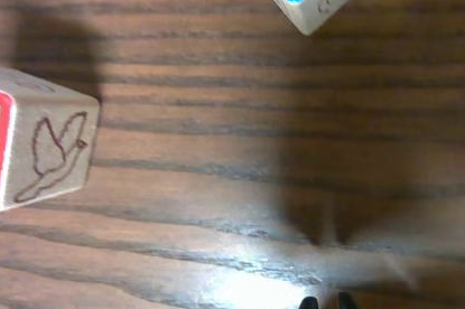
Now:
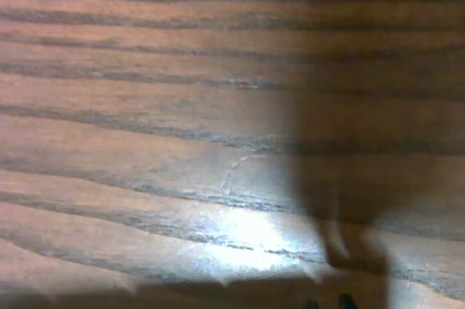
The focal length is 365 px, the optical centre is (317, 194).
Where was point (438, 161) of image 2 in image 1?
out of view
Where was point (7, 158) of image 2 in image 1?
[129, 208]
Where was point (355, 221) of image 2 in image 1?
[462, 259]
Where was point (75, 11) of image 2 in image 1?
[211, 76]
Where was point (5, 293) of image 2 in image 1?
out of view
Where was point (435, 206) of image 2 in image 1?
out of view
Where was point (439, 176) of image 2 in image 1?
out of view
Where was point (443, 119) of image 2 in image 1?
out of view
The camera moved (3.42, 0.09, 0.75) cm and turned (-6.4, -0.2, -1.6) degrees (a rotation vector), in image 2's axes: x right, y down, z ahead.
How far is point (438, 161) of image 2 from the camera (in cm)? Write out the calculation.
In image 1: out of view, so can't triangulate
Depth by eye: about 10.0 cm
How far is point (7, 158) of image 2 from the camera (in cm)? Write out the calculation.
In image 1: (129, 208)
Lens distortion: too large to triangulate
Depth by eye: about 11.0 cm
